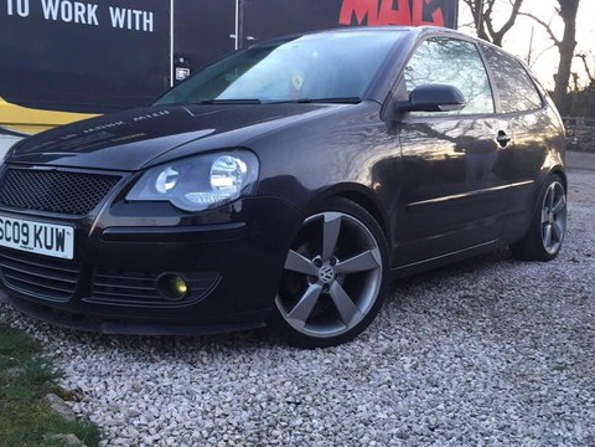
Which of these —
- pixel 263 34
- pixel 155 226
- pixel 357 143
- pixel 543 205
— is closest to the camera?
pixel 155 226

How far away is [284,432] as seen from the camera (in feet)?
8.84

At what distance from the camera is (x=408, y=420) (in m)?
2.85

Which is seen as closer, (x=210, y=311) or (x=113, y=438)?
(x=113, y=438)

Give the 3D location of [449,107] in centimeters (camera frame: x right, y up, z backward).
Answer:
(85, 65, -417)

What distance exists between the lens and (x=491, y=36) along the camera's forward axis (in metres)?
27.2

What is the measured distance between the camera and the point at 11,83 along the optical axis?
742cm

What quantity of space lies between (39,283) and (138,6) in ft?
18.1

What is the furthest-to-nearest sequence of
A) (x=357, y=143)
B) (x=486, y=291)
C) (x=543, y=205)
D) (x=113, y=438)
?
(x=543, y=205) → (x=486, y=291) → (x=357, y=143) → (x=113, y=438)

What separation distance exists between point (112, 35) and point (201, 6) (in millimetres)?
1112

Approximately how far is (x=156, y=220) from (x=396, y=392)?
1224 mm

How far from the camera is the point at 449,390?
3.15m

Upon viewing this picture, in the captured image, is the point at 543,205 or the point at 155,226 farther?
the point at 543,205

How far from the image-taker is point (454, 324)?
4.01 m

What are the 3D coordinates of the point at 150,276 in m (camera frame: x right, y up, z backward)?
(-0.62, -0.22, -3.10)

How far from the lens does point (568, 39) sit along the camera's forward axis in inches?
1030

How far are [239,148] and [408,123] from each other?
3.97 feet

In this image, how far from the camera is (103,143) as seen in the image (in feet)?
11.0

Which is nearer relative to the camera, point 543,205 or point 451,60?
point 451,60

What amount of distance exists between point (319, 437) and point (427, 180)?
6.16 feet

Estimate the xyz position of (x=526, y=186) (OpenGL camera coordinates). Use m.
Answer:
(1.62, 0.26, -5.29)

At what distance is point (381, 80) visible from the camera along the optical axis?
13.1ft

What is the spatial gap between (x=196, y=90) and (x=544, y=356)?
254cm
